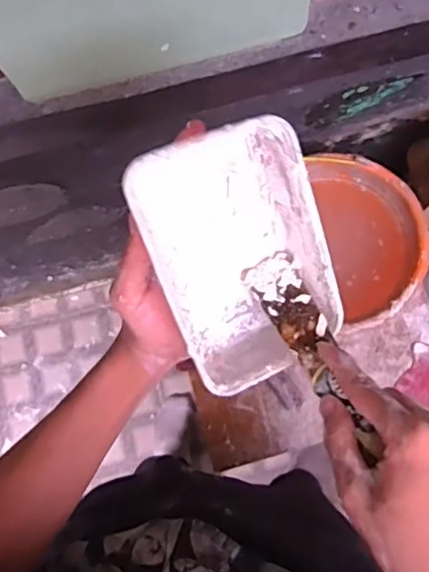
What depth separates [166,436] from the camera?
1.485 m

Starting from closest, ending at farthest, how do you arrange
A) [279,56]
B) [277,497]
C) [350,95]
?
[277,497]
[279,56]
[350,95]

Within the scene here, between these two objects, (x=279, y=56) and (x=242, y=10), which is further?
(x=279, y=56)

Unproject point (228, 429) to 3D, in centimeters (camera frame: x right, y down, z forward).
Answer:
(2.7, 25.0, 106.1)

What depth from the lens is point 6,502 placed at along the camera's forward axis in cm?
42.6

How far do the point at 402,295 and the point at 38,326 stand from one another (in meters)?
1.032

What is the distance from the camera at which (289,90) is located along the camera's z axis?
0.773 meters

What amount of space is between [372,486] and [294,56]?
48.6 cm

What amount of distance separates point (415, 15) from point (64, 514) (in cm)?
60.5

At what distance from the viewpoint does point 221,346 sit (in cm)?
44.1

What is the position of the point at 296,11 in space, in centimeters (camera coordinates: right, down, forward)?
(8.5, -28.1, 58.9)

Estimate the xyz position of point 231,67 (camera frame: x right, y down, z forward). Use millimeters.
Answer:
(20, -244, 648)

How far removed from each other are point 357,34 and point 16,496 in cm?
56.1

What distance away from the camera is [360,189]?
95.1 cm

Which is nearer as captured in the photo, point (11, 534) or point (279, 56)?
point (11, 534)

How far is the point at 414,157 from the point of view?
1077 millimetres

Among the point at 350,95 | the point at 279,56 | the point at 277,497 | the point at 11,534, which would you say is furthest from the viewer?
the point at 350,95

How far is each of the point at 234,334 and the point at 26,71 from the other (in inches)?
14.11

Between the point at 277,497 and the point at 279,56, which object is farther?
the point at 279,56

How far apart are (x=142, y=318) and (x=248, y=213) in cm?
10.4

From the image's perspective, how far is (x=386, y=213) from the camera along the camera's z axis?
0.937 metres

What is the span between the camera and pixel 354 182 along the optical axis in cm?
94.6

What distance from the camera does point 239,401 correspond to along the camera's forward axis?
106.5 cm
